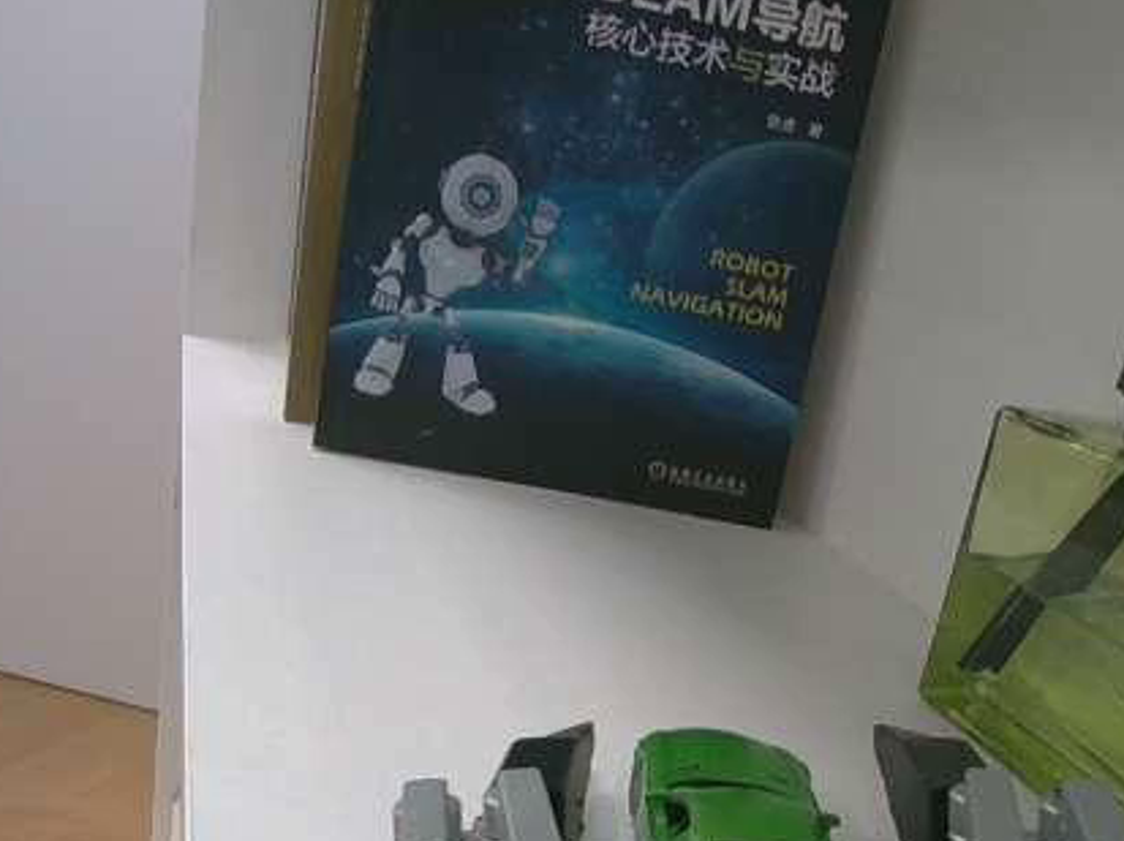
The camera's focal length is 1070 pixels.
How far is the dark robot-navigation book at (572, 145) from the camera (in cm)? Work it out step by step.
Physical span ≈ 20.8 cm
Endpoints: (317, 101), (851, 194)
Span in the image = √((851 - 317)² + (194 - 101)²) = 542 px
Depth = focal length × physical span / span in the image = 1070 × 20.8 / 542 = 41.1 cm
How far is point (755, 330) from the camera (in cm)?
41.5
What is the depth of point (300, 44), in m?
0.53
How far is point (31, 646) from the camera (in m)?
2.14
